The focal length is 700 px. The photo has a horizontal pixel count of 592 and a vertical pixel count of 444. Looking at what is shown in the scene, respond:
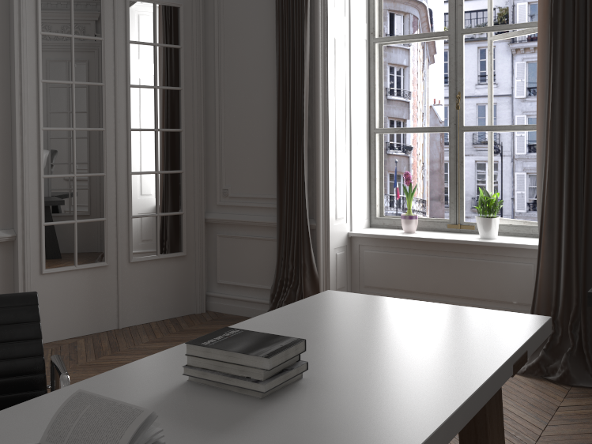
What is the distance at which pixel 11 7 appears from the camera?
4.52m

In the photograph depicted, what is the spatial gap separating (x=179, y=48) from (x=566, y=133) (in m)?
2.95

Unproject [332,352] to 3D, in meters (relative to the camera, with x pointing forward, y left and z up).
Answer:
(2.13, -0.11, -0.39)

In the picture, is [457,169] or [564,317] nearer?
[564,317]

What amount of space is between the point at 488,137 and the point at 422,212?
2.79 meters

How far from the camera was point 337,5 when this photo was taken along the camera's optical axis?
5186 mm

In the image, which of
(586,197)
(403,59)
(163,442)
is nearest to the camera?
(163,442)

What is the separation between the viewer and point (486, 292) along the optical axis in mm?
5058

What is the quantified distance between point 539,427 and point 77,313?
10.3 feet

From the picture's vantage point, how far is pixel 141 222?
5357mm

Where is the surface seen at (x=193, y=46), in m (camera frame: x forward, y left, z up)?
(5.53, 0.83, 1.42)

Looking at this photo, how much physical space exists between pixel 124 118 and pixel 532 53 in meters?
4.82

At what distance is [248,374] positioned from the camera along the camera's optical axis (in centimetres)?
177

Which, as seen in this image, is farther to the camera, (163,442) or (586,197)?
(586,197)

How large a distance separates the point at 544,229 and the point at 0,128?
11.7 feet

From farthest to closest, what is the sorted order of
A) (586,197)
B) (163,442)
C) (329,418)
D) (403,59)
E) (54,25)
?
(403,59)
(54,25)
(586,197)
(329,418)
(163,442)

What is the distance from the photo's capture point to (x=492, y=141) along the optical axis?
18.7 ft

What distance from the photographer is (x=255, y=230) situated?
560 cm

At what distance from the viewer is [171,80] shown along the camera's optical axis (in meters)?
5.44

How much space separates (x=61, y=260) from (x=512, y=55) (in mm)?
5484

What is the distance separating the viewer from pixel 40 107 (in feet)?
15.4

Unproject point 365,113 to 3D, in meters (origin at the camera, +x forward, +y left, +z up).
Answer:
(5.67, -0.57, 0.89)
